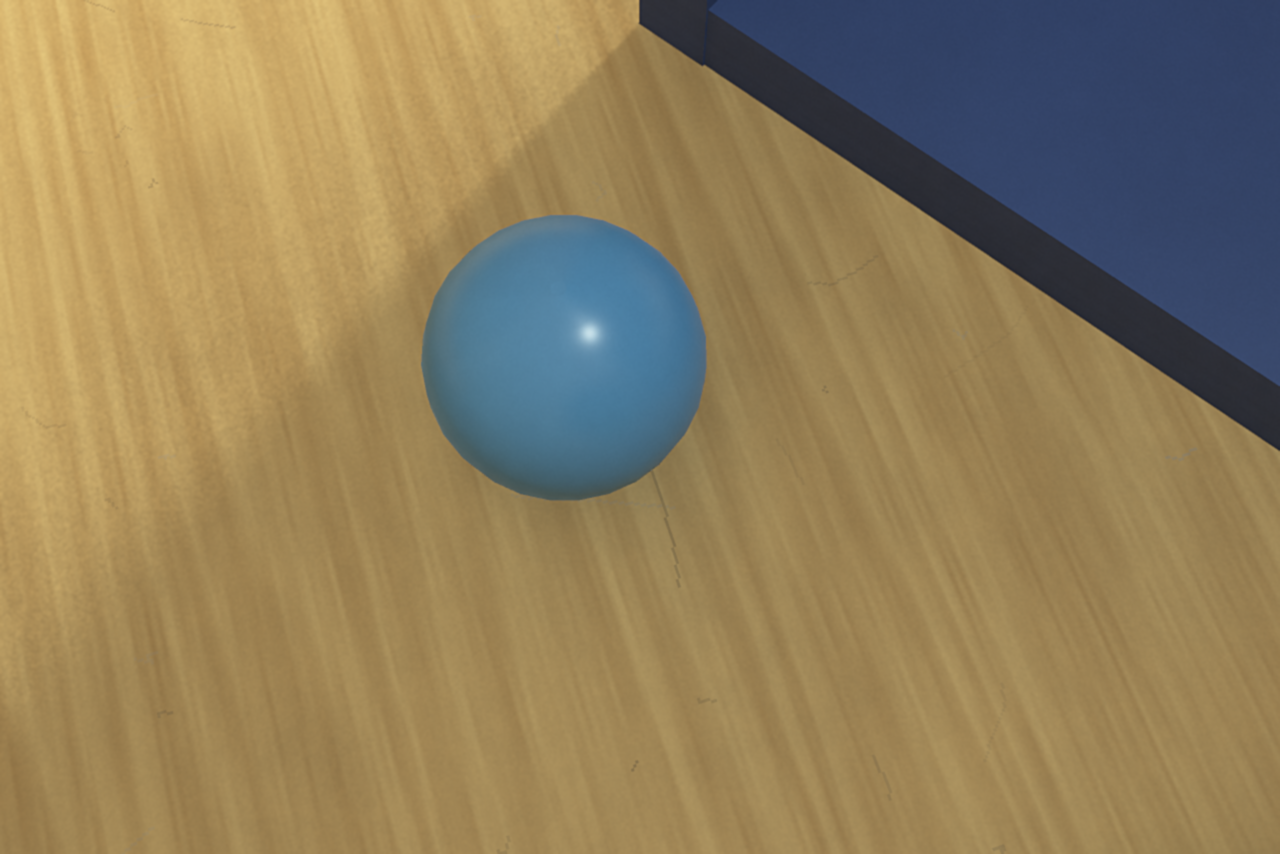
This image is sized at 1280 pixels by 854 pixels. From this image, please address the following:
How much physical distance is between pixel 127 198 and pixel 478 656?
10.5cm

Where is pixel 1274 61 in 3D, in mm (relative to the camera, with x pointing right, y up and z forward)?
(109, 63, 253)

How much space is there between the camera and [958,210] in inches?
9.88

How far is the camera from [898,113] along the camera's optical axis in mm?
248

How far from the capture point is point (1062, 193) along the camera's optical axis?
242 millimetres

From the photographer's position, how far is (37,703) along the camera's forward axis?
222mm

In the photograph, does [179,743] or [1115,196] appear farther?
[1115,196]

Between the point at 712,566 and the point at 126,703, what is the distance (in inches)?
3.60

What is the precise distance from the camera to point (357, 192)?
259 mm

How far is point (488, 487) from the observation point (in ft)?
0.777

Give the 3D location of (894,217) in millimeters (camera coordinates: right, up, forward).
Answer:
(45, 37, 258)

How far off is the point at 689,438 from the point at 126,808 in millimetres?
102

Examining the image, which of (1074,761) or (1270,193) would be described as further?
(1270,193)

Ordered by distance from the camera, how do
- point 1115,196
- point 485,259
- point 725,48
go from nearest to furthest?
point 485,259 → point 1115,196 → point 725,48

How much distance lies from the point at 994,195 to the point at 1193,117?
0.038 meters

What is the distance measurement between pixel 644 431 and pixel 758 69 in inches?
3.33

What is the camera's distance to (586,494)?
216mm

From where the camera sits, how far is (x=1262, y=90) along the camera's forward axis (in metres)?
0.251

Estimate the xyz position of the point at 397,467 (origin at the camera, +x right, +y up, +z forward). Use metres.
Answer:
(-0.039, -0.007, 0.238)

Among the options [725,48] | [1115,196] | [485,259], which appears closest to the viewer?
[485,259]

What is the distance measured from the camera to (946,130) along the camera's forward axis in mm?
247

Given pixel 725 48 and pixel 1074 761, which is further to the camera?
pixel 725 48

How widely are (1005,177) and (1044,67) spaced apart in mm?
24
